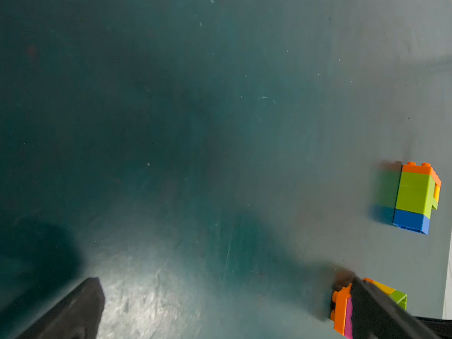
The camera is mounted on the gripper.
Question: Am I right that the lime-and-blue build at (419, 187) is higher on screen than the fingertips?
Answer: Yes

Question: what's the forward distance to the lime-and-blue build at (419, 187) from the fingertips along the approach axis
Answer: 20.0 centimeters

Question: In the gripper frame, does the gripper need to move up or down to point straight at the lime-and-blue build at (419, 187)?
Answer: Down

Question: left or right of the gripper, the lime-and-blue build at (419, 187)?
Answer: Right

